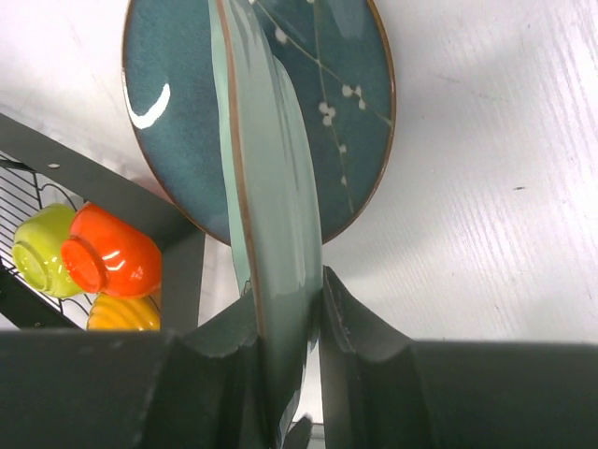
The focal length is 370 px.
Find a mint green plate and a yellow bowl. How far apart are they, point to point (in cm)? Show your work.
Mint green plate: pixel (264, 144), depth ≈ 8.7 cm
Yellow bowl: pixel (40, 236), depth ≈ 37.8 cm
Difference in the image plane ≈ 26.5 cm
Depth difference = 37.8 - 8.7 = 29.1 cm
Straight-line distance = sqrt(difference in the image plane^2 + depth difference^2) = sqrt(26.5^2 + 29.1^2) = 39.4 cm
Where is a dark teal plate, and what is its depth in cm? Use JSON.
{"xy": [329, 42], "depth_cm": 21.0}
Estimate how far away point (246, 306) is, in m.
0.10
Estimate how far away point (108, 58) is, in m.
0.32
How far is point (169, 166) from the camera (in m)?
0.30
